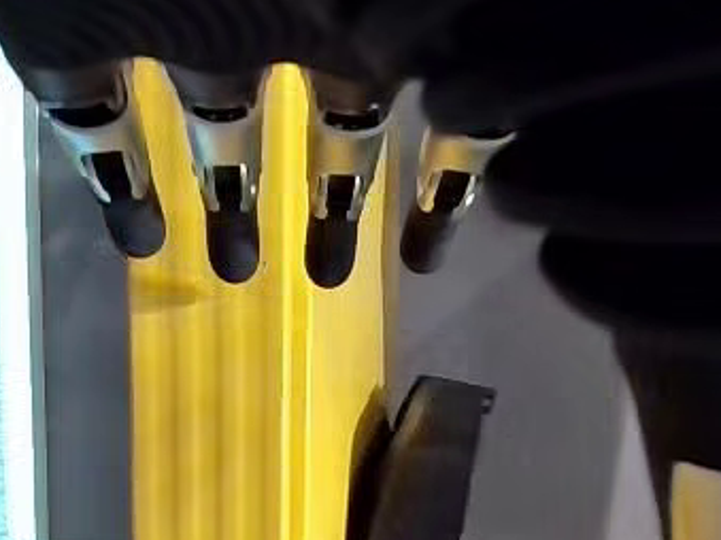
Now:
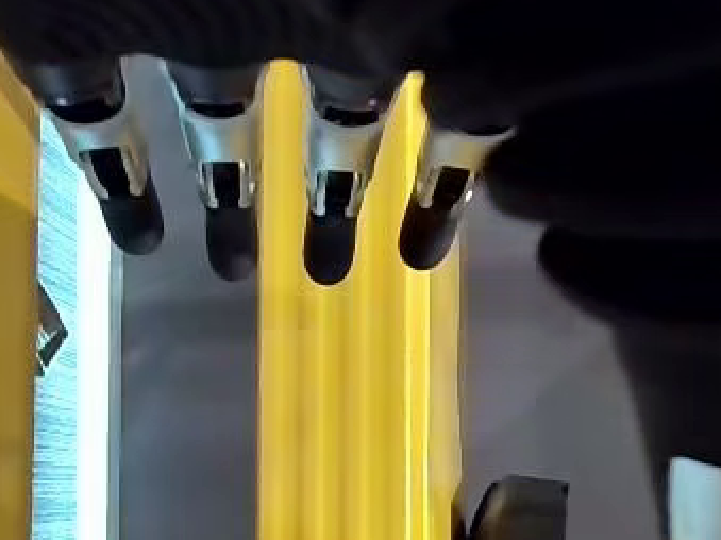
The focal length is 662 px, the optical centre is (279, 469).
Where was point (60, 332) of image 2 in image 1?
out of view
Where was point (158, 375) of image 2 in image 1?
[84, 270]
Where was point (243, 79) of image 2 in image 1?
on the gripper
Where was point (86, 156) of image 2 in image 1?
on the gripper
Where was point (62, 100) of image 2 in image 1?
on the gripper
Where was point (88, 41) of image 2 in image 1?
on the gripper
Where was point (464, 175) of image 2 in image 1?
on the gripper
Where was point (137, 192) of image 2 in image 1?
on the gripper
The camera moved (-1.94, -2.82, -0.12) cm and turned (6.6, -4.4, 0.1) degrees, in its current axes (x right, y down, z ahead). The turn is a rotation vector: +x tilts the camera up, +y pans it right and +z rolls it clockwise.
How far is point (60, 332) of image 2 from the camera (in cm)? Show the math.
Match in image 1: out of view, so can't triangulate
Depth ≈ 81.8 cm
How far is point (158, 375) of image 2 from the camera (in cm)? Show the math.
Match in image 1: (84, 270)
Lens distortion: small
Without the rotation = (84, 270) rotated by (-6.6, 4.4, -0.1) degrees = (142, 354)
Parallax in y = 354 - 375 = -21 px
Pixels from centre = 354 - 469 = -115 px
Depth = (focal length * move down - pixels from centre * move ahead) / parallax = (662 * (-2.82) - (-115) * (-0.12)) / (-21) = (-1866.84 - 13.8) / (-21) = -1880.64 / (-21) = 89.6 cm
